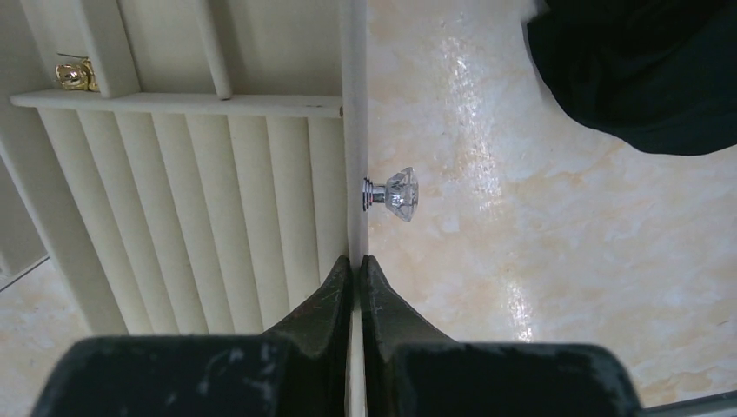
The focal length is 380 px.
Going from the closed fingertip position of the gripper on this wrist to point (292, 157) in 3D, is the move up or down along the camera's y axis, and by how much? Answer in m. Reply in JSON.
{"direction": "up", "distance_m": 0.040}

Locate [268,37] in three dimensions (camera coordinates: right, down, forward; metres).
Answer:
(-0.035, -0.061, 0.131)

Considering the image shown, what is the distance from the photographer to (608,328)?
0.299 meters

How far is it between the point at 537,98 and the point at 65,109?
0.233 meters

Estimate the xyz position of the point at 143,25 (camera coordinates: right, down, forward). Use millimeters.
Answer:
(-82, -68, 135)

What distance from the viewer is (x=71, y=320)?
0.304 meters

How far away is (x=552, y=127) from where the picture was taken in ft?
0.758

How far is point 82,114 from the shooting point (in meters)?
0.141

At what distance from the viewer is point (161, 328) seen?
0.186 metres

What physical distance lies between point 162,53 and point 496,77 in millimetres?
173

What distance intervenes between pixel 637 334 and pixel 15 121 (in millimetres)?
408

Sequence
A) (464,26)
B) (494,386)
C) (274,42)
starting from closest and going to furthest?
(494,386), (274,42), (464,26)

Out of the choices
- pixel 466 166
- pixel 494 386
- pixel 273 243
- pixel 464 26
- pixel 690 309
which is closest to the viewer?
pixel 494 386

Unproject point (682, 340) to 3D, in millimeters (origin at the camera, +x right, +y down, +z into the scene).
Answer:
(257, 106, 303)

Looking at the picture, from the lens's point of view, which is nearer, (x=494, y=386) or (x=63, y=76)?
(x=494, y=386)

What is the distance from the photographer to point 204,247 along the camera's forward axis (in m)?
0.159

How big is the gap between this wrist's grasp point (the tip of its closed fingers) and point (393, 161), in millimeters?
109

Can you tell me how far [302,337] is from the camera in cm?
7.2

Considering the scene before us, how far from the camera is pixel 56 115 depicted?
0.466 ft

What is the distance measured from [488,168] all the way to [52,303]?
0.350m

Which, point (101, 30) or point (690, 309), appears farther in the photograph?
point (690, 309)

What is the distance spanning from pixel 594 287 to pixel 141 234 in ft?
0.981

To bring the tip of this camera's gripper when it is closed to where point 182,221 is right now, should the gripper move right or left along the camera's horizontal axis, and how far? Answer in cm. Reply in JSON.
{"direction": "left", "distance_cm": 7.4}

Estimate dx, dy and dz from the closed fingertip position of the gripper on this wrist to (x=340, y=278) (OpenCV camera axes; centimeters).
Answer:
(-0.5, 0.0, -3.5)

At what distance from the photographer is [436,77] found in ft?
0.721

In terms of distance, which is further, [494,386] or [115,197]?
[115,197]

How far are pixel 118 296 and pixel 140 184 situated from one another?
0.066 m
